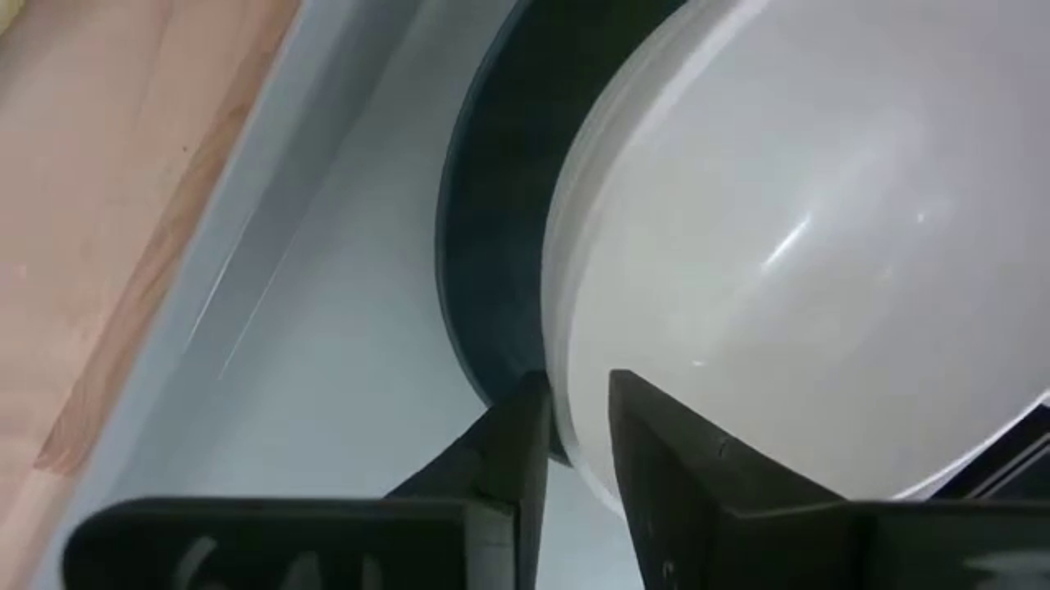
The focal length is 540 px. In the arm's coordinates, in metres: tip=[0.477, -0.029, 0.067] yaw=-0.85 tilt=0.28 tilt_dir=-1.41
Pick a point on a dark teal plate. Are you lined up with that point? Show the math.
Dark teal plate: pixel (491, 246)
Where the gripper would land: (577, 390)
Error right in the picture ≈ -0.010 m
Error up in the picture ≈ 0.016 m
Picture right, in the arm's axes = (cos(yaw), sin(yaw)) = (cos(-0.85), sin(-0.85)) = (0.660, -0.751)
Picture up, in the arm's axes = (-sin(yaw), cos(yaw)) = (0.751, 0.660)
Move = error right * picture right + error up * picture up = -0.010 * (0.660, -0.751) + 0.016 * (0.751, 0.660) = (0.005, 0.018) m
Goal = tip + move = (0.477, -0.029) + (0.005, 0.018) = (0.482, -0.011) m
Distance to move = sqrt(0.005^2 + 0.018^2) = 0.019 m
Lined up (within 0.02 m)? 0.019 < 0.02, so yes
